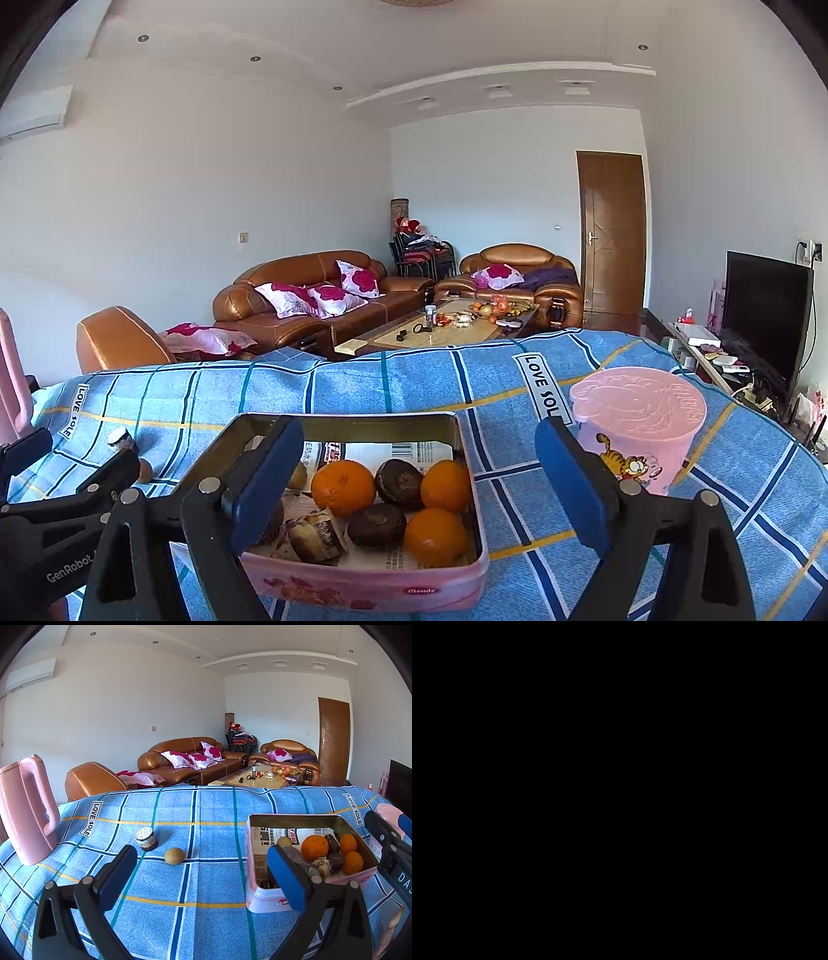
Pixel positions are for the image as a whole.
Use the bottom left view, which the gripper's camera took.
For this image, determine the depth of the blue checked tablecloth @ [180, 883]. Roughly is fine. 19 cm.
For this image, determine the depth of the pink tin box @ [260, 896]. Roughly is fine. 12 cm.
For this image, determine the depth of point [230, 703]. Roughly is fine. 387 cm.
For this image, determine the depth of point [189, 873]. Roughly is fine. 21 cm.
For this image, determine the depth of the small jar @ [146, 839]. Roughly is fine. 24 cm.
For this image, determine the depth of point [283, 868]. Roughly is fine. 8 cm.
